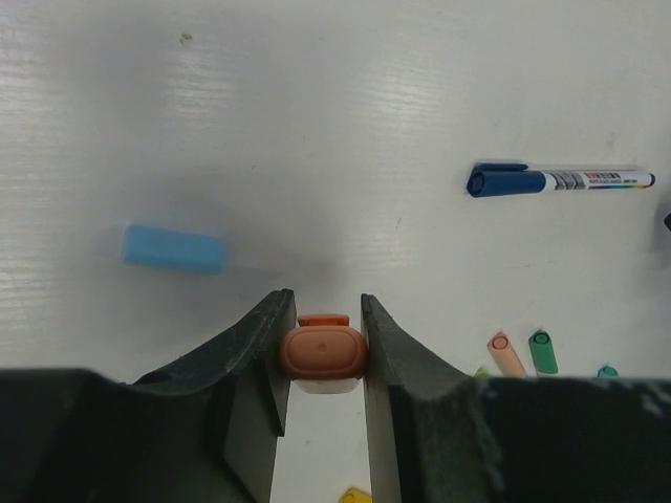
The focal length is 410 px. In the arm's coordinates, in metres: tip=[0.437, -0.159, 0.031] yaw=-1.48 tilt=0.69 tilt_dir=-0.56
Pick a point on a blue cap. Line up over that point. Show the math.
Blue cap: pixel (493, 178)
Going straight down, the gripper lands at: (307, 279)
Error right in the image: about 0.085 m
Error up in the image: about 0.035 m
Image right, in the arm's axes = (cos(yaw), sin(yaw)) = (cos(-1.48), sin(-1.48)) = (0.091, -0.996)
Image up, in the arm's axes = (-sin(yaw), cos(yaw)) = (0.996, 0.091)
Move = error right * image right + error up * image up = 0.085 * (0.091, -0.996) + 0.035 * (0.996, 0.091) = (0.043, -0.081) m
Goal = tip + move = (0.437, -0.159) + (0.043, -0.081) = (0.480, -0.240) m
Distance to move = sqrt(0.043^2 + (-0.081)^2) = 0.092 m
Lined up already (within 0.02 m)? 0.092 >= 0.02, so no
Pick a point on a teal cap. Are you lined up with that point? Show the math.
Teal cap: pixel (539, 341)
Going straight down, the gripper lands at: (307, 279)
Error right in the image: about 0.151 m
Error up in the image: about -0.071 m
Image right, in the arm's axes = (cos(yaw), sin(yaw)) = (cos(-1.48), sin(-1.48)) = (0.091, -0.996)
Image up, in the arm's axes = (-sin(yaw), cos(yaw)) = (0.996, 0.091)
Move = error right * image right + error up * image up = 0.151 * (0.091, -0.996) + (-0.071) * (0.996, 0.091) = (-0.057, -0.157) m
Goal = tip + move = (0.437, -0.159) + (-0.057, -0.157) = (0.380, -0.316) m
Distance to move = sqrt((-0.057)^2 + (-0.157)^2) = 0.167 m
Lined up (within 0.02 m)? 0.167 >= 0.02, so no
